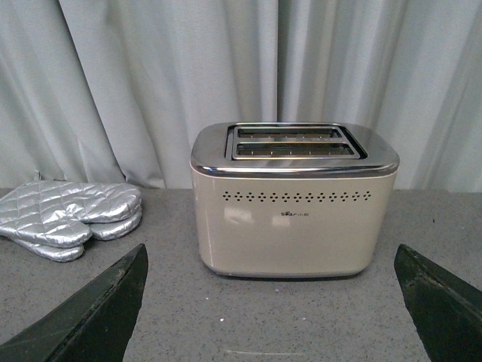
Prompt: How far ahead, along the approach direction, is the toaster near (291, 196) from the gripper fingers in inches? No need to be exact.
Response: 8

Prompt: Estimate how far the toaster near (291, 196) sits to the left or right of the gripper tips. [inches] No need to be exact.
Response: right: 2

